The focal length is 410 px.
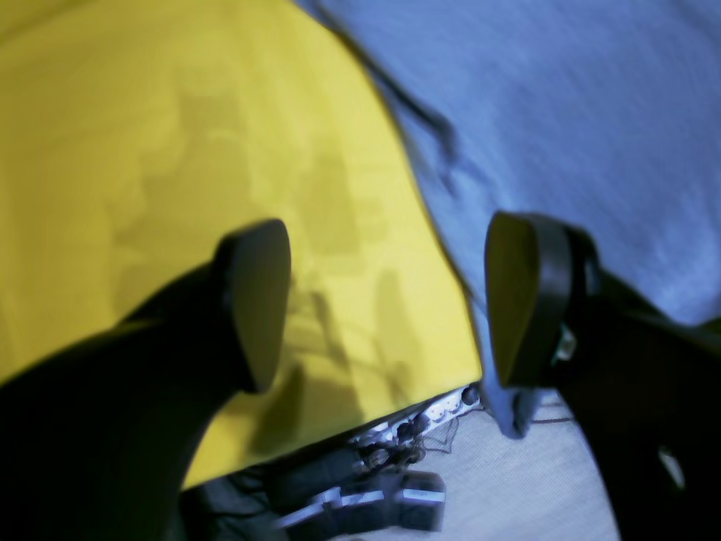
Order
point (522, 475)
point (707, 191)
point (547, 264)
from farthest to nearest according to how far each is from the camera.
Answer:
point (522, 475)
point (707, 191)
point (547, 264)

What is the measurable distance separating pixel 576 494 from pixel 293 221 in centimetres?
95.8

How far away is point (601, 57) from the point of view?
30.3 centimetres

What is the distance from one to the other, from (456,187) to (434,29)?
0.424 ft

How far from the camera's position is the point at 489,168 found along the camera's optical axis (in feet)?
0.988

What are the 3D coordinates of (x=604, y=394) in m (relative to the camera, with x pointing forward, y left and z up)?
(0.070, -0.044, -0.023)

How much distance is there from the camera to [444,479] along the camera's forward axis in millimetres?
929

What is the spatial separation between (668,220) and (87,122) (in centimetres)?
46.3

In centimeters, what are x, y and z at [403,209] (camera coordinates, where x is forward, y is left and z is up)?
(31.0, -3.4, 4.7)

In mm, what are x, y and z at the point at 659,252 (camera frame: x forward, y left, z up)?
(286, -224, 14)

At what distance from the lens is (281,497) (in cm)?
94.4

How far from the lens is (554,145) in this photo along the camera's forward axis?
0.993ft

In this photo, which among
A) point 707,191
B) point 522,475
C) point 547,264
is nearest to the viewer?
point 547,264

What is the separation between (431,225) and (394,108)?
0.095 m

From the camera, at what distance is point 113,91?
34.8cm

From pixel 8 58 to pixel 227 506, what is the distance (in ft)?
3.043

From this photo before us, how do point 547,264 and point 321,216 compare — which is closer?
point 547,264

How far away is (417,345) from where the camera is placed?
29.7cm

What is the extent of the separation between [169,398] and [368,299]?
0.237m

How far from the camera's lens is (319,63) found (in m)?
0.327

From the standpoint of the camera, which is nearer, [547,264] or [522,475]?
[547,264]

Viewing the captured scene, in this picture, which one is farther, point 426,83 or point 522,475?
point 522,475

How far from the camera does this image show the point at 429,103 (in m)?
0.308
